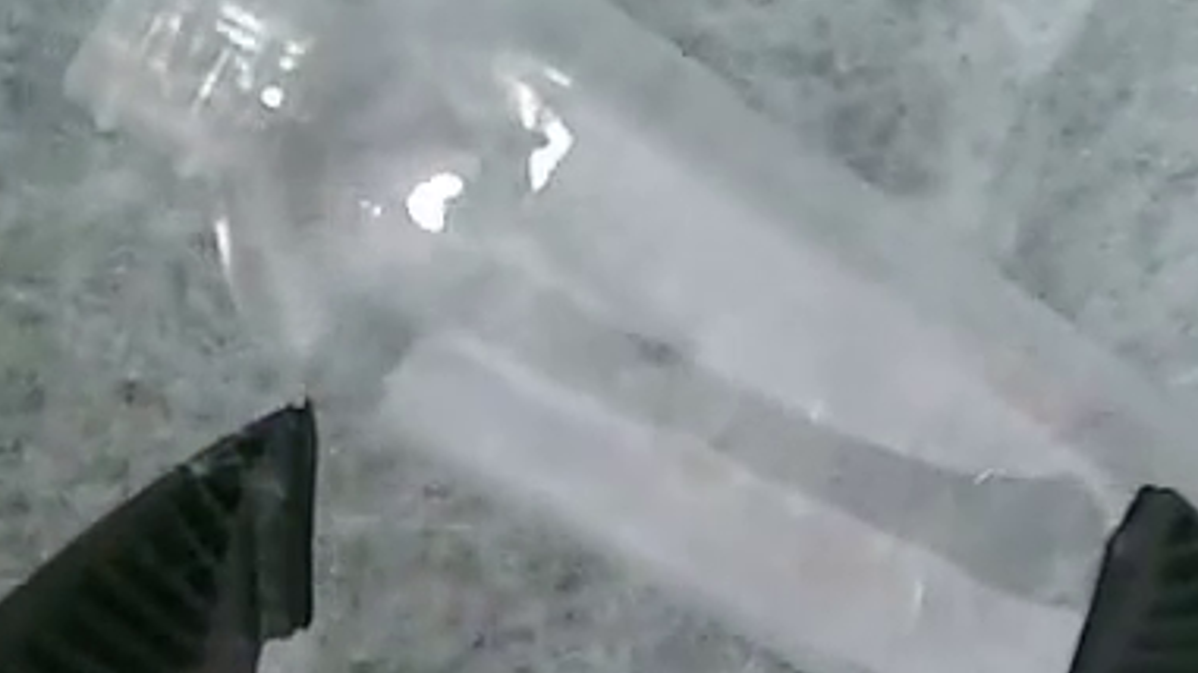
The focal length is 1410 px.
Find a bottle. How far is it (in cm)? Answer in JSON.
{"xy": [510, 231], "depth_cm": 15.4}
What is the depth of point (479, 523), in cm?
16.8
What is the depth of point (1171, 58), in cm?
14.9
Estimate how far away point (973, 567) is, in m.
0.173
